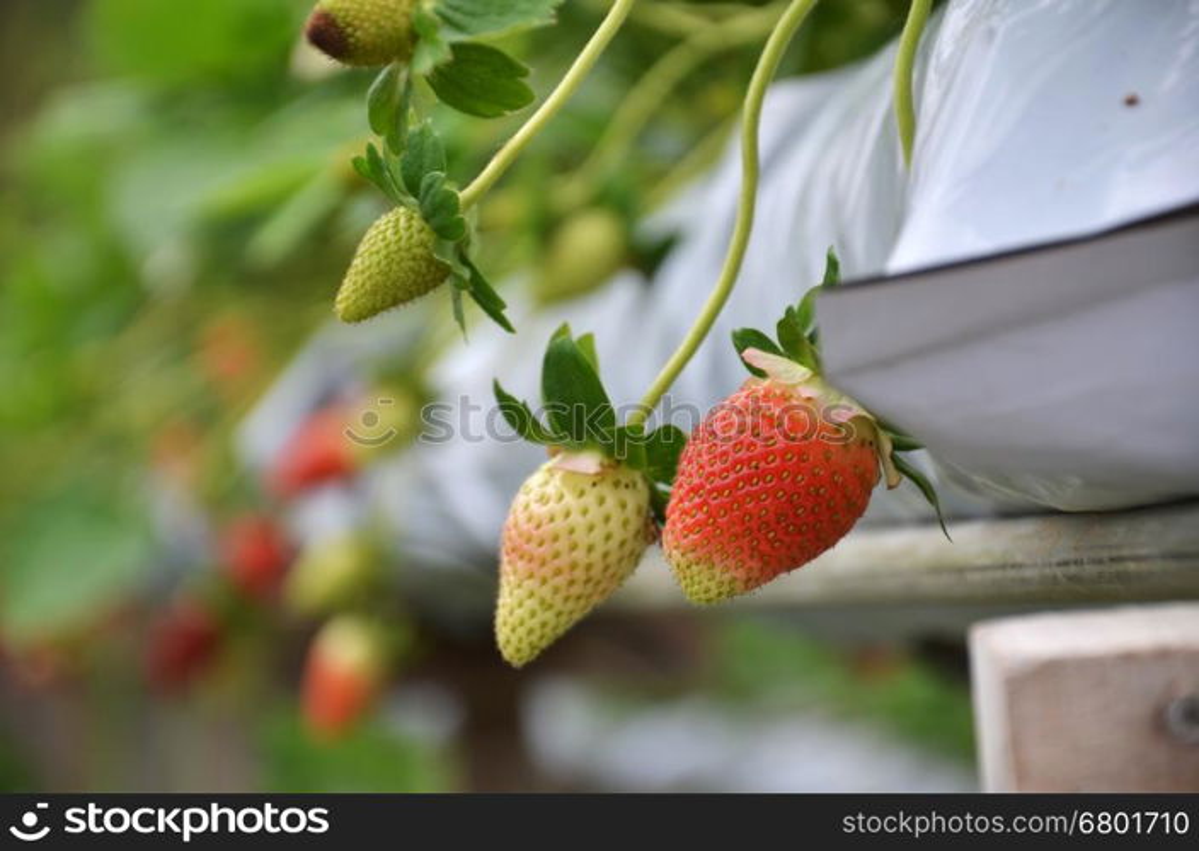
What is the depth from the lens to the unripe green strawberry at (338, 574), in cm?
97.6
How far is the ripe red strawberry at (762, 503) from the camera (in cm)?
48.7
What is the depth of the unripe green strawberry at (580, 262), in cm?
71.7
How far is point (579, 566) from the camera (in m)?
0.51
